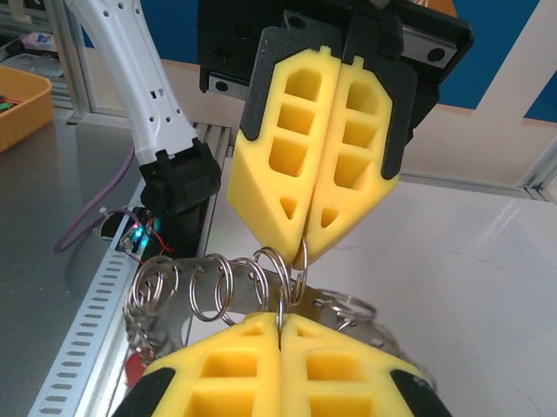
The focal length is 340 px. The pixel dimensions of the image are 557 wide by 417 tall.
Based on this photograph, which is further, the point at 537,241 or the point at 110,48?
the point at 537,241

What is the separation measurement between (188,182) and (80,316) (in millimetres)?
198

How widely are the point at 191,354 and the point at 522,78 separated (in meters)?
0.814

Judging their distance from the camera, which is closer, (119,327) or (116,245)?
(119,327)

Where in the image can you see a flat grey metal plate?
[205,282]

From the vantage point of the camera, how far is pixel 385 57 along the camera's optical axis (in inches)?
4.28

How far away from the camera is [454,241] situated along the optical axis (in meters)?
0.586

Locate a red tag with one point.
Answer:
(137, 365)

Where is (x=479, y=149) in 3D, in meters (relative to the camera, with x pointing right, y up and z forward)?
(0.459, 0.133, 0.769)

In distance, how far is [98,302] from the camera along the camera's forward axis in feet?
1.326

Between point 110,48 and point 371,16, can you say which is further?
point 110,48

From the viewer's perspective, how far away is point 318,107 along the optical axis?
0.101 meters

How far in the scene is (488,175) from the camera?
82.0 centimetres

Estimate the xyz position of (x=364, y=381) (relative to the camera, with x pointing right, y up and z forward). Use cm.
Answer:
(1.6, -3.1, 6.0)

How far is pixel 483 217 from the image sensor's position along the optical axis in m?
0.650

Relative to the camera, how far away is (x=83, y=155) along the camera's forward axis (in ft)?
1.943

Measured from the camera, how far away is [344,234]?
103 mm

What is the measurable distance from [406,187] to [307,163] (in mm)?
637

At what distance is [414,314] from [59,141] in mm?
653

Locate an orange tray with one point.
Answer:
(17,96)
